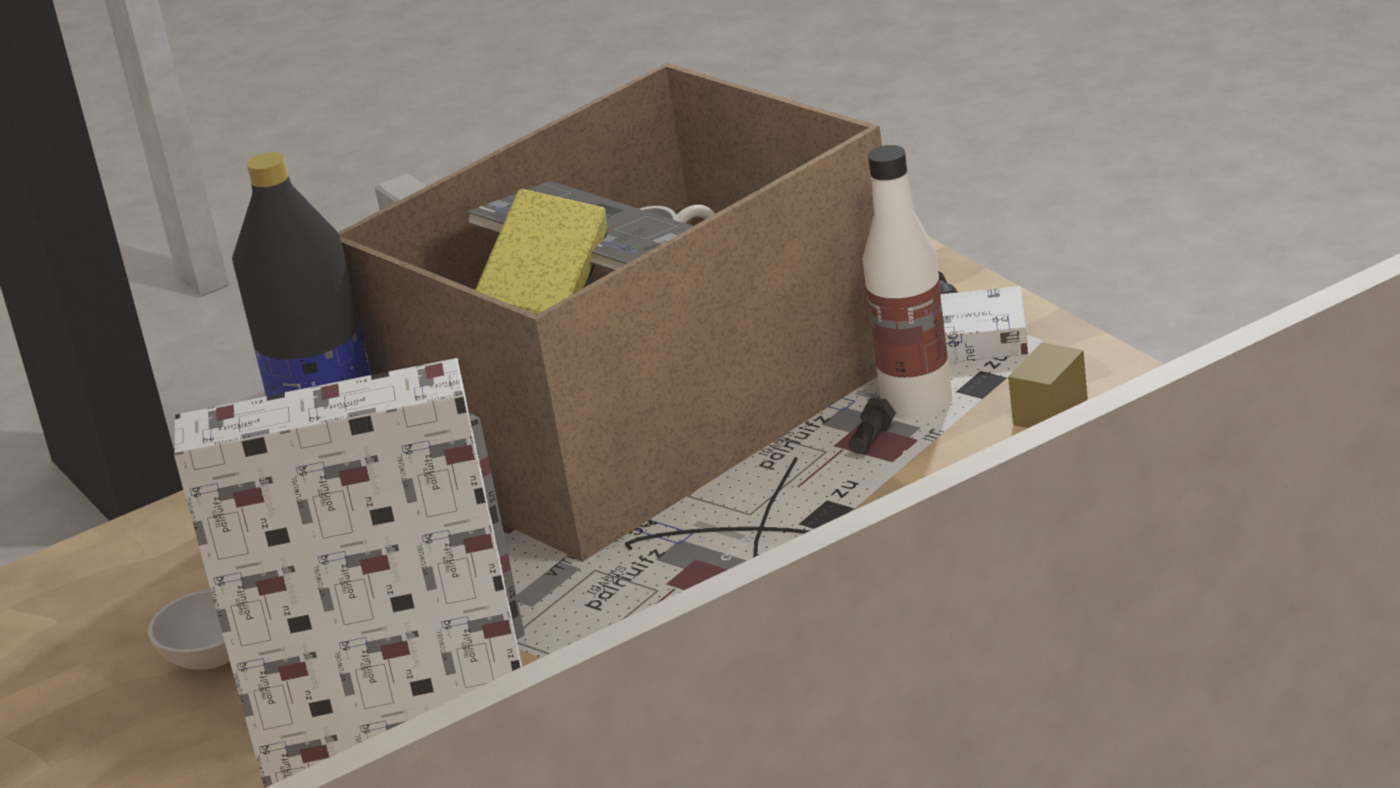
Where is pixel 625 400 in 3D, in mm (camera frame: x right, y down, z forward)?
(-58, 5, 2325)

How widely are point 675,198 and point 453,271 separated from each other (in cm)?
25.6

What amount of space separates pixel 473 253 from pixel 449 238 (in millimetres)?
32

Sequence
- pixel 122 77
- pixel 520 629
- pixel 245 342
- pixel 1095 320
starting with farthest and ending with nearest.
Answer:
pixel 122 77, pixel 245 342, pixel 1095 320, pixel 520 629

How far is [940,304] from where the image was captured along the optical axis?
2.430 m

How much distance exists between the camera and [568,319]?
2.258m

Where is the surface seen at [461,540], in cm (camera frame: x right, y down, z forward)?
(-16.1, 9.9, 200.0)

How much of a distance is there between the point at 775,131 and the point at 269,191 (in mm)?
458

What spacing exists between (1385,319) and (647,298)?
611 millimetres

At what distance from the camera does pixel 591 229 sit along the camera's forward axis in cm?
236.5

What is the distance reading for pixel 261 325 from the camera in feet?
7.769

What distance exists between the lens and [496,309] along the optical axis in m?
2.269

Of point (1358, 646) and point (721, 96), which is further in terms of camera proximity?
point (721, 96)

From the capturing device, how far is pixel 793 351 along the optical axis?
8.026 ft

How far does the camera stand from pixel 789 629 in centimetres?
176.5

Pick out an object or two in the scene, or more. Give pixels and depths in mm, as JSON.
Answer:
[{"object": "bolt", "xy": [871, 424], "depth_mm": 2426}, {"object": "box", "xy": [347, 557], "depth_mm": 1993}]

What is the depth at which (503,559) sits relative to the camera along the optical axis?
222.6cm

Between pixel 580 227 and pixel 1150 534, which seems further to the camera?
pixel 580 227
